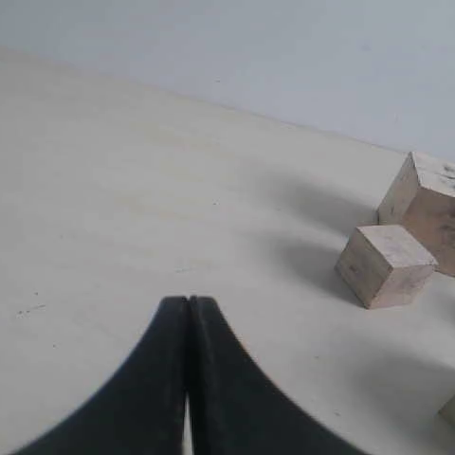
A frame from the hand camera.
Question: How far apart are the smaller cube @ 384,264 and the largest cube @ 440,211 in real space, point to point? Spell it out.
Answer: ninety-four millimetres

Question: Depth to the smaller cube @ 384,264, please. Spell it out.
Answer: three hundred fifty-six millimetres

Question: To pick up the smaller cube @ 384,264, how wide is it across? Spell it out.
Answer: seventy millimetres

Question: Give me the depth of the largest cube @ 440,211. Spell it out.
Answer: four hundred seven millimetres

